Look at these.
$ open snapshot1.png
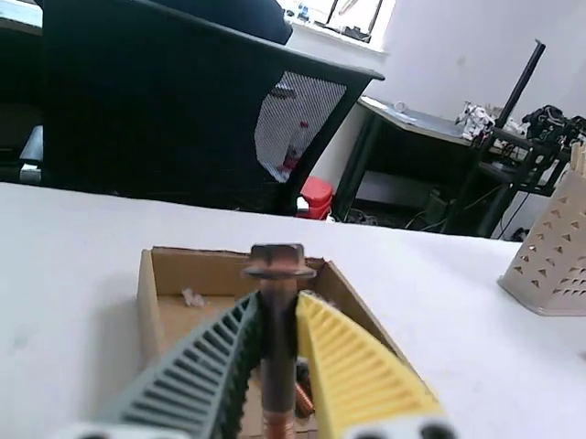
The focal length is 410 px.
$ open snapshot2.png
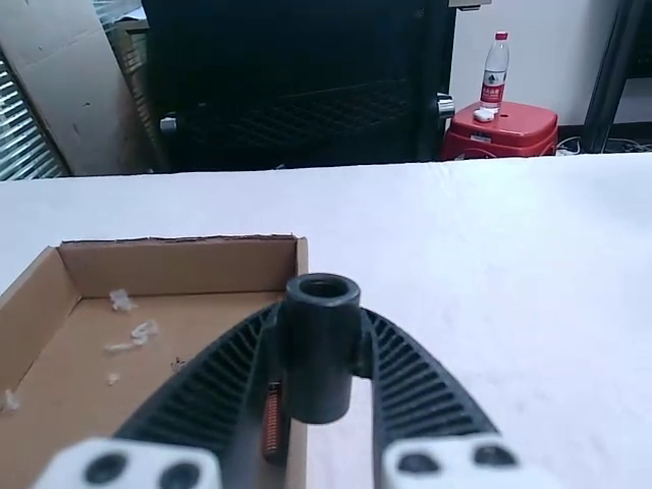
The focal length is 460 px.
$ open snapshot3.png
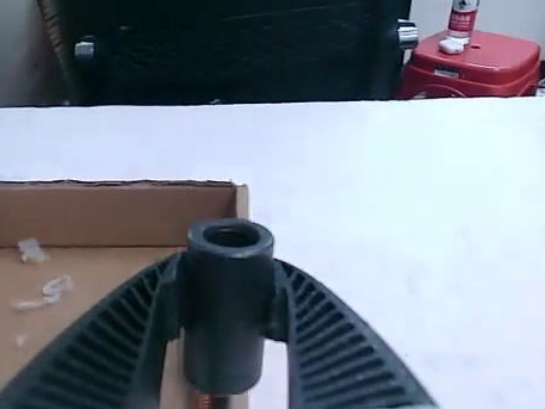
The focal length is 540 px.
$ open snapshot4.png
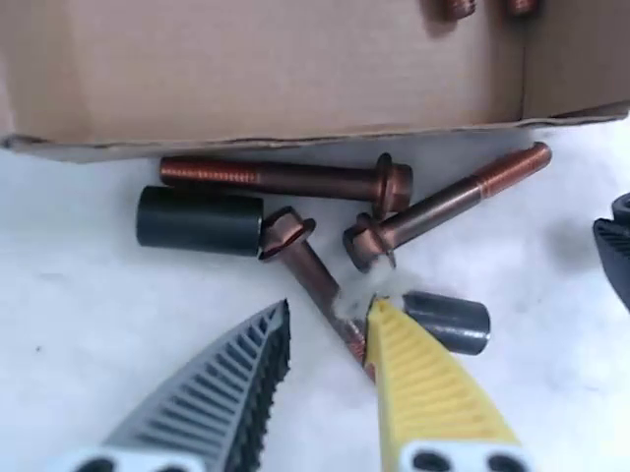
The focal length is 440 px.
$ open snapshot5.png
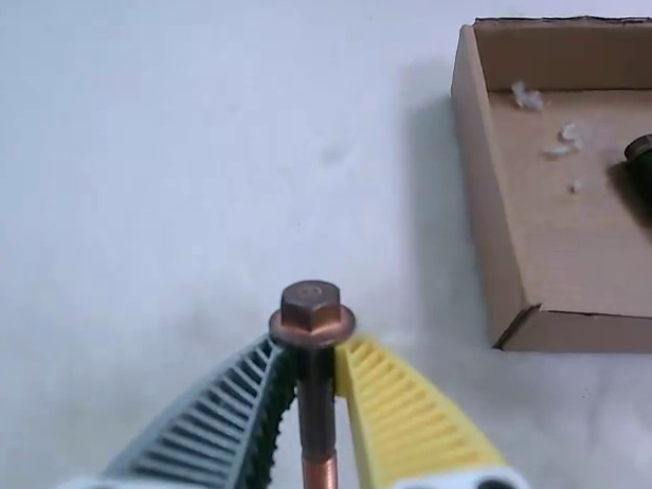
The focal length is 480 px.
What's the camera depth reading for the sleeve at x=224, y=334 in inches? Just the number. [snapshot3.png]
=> 4.9
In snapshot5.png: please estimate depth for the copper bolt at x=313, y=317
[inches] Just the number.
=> 4.7
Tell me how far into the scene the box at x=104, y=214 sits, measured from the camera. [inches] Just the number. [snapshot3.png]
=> 12.1
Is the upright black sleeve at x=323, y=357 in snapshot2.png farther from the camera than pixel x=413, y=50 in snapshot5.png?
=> no
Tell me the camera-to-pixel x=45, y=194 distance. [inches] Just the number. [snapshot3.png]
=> 12.0
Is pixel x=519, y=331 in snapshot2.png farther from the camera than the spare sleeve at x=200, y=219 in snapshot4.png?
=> yes
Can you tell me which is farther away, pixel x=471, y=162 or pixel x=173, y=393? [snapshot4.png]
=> pixel x=471, y=162
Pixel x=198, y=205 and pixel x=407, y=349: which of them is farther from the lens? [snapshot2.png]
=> pixel x=198, y=205
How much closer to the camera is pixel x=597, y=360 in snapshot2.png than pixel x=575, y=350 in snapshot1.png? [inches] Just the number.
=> 8.2
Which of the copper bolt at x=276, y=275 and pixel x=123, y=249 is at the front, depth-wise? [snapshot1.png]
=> copper bolt at x=276, y=275
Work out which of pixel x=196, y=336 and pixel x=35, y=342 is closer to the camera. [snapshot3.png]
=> pixel x=196, y=336
